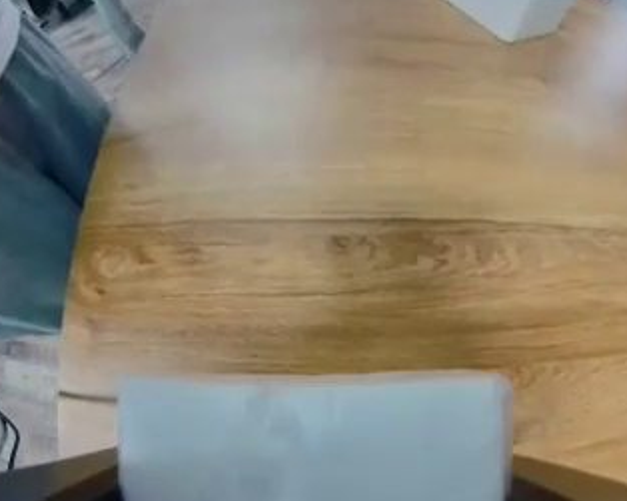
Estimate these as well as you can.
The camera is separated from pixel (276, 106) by 28.4 cm.
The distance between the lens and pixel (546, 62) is 29.3 cm.
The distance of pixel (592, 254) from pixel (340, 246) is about 22.7 cm.
